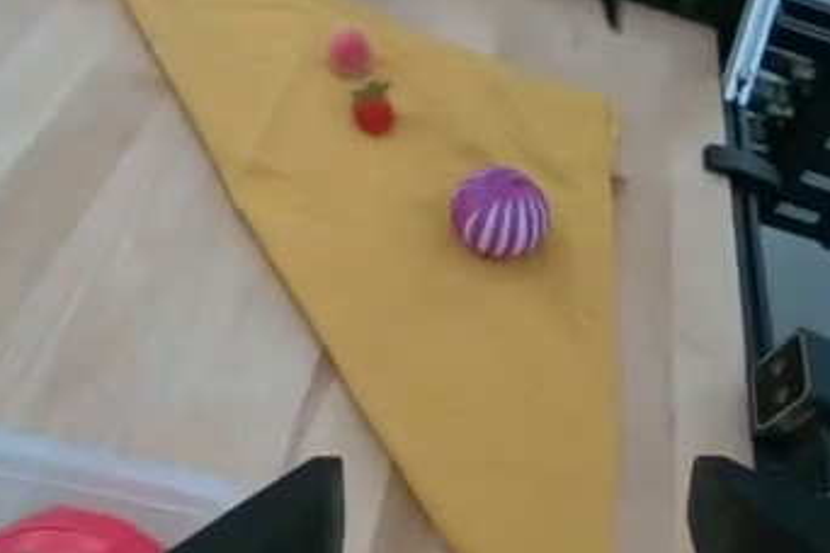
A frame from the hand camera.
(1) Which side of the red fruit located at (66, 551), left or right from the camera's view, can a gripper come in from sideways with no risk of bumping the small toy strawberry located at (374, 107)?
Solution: left
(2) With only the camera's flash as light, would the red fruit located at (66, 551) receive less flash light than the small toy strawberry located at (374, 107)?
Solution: no
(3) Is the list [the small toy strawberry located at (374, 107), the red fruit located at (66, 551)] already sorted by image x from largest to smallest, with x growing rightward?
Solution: yes
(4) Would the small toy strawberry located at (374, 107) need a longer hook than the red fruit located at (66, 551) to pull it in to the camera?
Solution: yes
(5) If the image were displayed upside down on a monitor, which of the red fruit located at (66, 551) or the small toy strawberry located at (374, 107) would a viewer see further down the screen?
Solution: the small toy strawberry
